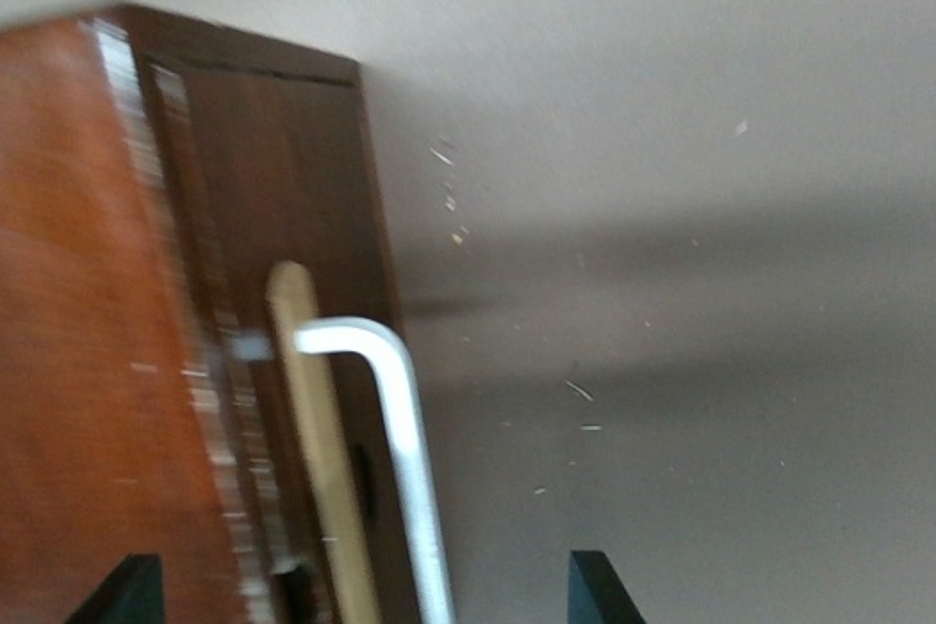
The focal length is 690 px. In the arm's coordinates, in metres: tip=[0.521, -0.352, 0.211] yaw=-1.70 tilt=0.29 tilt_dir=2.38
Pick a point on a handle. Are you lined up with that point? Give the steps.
Handle: pixel (359, 336)
Going straight down, the gripper lands at: (409, 455)
Gap right in the picture ≈ -0.015 m
Gap up in the picture ≈ 0.038 m
Picture right, in the arm's axes = (cos(yaw), sin(yaw)) = (cos(-1.70), sin(-1.70)) = (-0.129, -0.992)
Picture up, in the arm's axes = (-sin(yaw), cos(yaw)) = (0.992, -0.129)
Move = gap right · picture right + gap up · picture up = -0.015 · (-0.129, -0.992) + 0.038 · (0.992, -0.129) = (0.040, 0.010) m
Goal = tip + move = (0.521, -0.352) + (0.040, 0.010) = (0.561, -0.342) m
Distance to move = √(0.040² + 0.010²) = 0.041 m
Lined up (within 0.02 m)? 0.041 ≥ 0.02, so no
